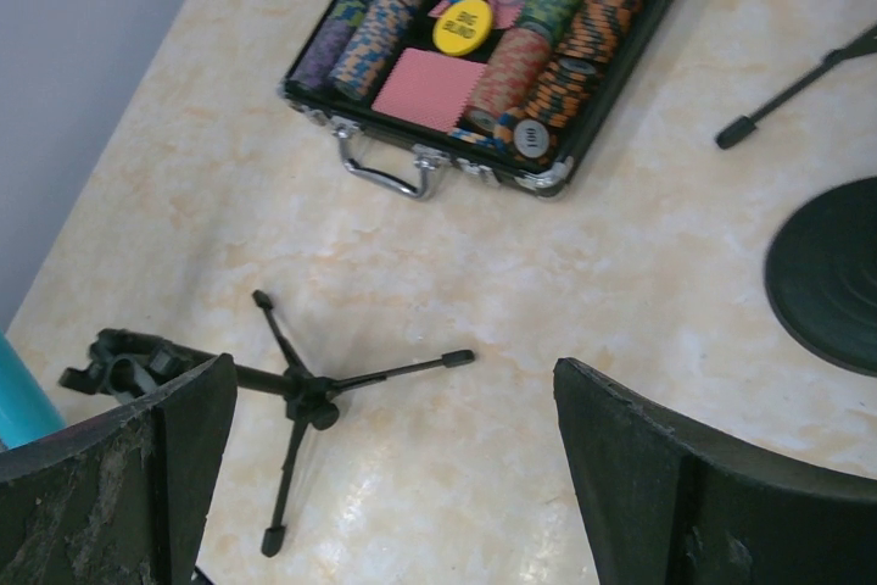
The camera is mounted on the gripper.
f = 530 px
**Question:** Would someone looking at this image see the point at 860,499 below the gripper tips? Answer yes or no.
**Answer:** Yes.

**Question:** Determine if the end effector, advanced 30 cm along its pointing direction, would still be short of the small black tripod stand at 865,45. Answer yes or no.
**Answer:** No.

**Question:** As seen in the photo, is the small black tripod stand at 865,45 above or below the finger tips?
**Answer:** In the photo, the small black tripod stand at 865,45 is above the finger tips.

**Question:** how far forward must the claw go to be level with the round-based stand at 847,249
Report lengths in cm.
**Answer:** 11.6 cm.

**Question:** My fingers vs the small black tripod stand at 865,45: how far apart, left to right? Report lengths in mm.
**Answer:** Roughly 256 mm to the right.

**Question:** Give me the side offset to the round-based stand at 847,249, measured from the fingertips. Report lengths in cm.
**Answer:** About 23.8 cm to the right, I think.

